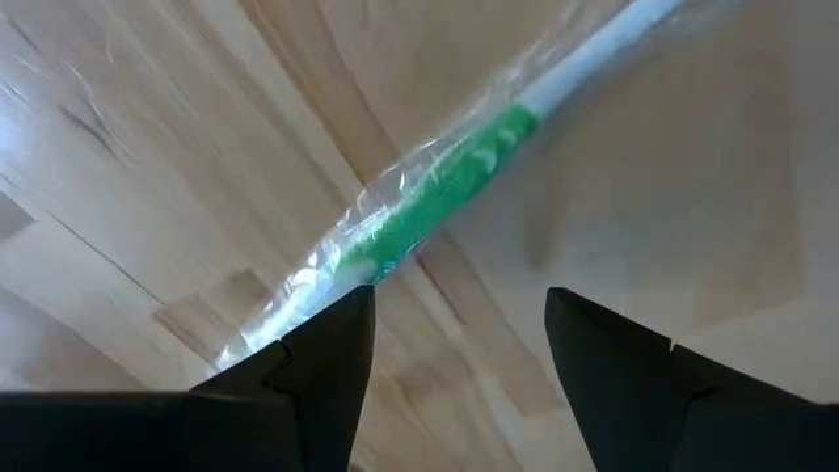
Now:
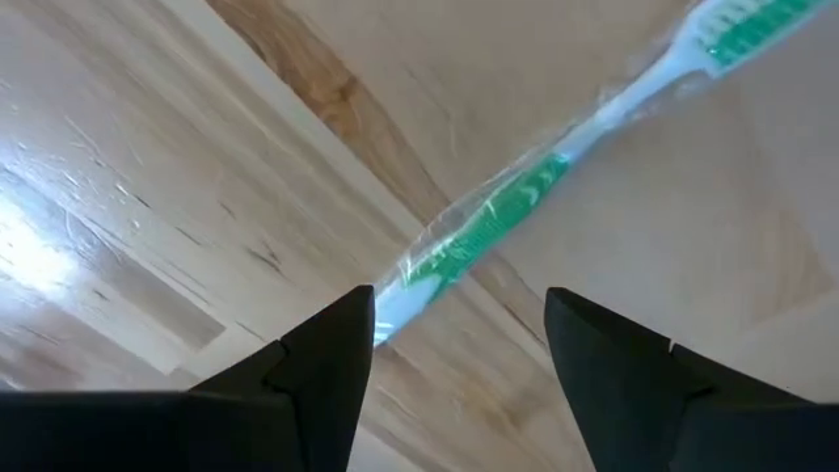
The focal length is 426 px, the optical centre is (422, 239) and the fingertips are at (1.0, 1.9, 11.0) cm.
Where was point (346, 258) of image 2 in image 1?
[208, 149]
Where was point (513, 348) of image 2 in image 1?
[418, 311]
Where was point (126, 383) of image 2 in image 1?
out of view
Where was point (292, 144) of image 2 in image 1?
out of view
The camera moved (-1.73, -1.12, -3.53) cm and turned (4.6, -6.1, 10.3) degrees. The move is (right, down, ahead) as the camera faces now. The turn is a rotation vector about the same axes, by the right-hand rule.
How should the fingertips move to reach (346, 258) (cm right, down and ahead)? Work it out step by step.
Same point in image 1: (208, 149)
Lens distortion: small
With the camera's turn undone = (208, 149) rotated by (-4.6, 6.1, -10.3) degrees = (255, 221)
Disparity in x = 255 - 346 = -91 px
Pixels from centre = 255 - 422 = -167 px
Depth = (focal length × move right - pixels from centre × move ahead) / disparity = (426 × (-1.73) - (-167) × (-3.53)) / (-91) = (-736.98 - 589.51) / (-91) = -1326.49 / (-91) = 14.6 cm
Right of the camera = (x - centre x) × depth / focal length = (346 - 422) × 14.6 / 426 = -2.6 cm
Down from the camera = (y - centre y) × depth / focal length = (258 - 239) × 14.6 / 426 = 0.7 cm
From the fingertips = (right, down, depth) - fingertips = (-2.6, 0.7, 14.6) - (1.0, 1.9, 11.0) = (-3.6, -1.2, 3.6) cm
If I closed now, would that point be between the fingertips? no
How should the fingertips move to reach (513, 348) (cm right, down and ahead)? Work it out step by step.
Same point in image 1: (418, 311)
Lens distortion: small
With the camera's turn undone = (418, 311) rotated by (-4.6, 6.1, -10.3) degrees = (480, 343)
Disparity in x = 480 - 513 = -33 px
Pixels from centre = 480 - 422 = 58 px
Depth = (focal length × move right - pixels from centre × move ahead) / disparity = (426 × (-1.73) - 58 × (-3.53)) / (-33) = (-736.98 - (-204.74)) / (-33) = -532.24 / (-33) = 16.1 cm
Right of the camera = (x - centre x) × depth / focal length = (513 - 422) × 16.1 / 426 = 3.4 cm
Down from the camera = (y - centre y) × depth / focal length = (348 - 239) × 16.1 / 426 = 4.1 cm
From the fingertips = (right, down, depth) - fingertips = (3.4, 4.1, 16.1) - (1.0, 1.9, 11.0) = (2.4, 2.2, 5.1) cm
If I closed now, would that point be between the fingertips? no
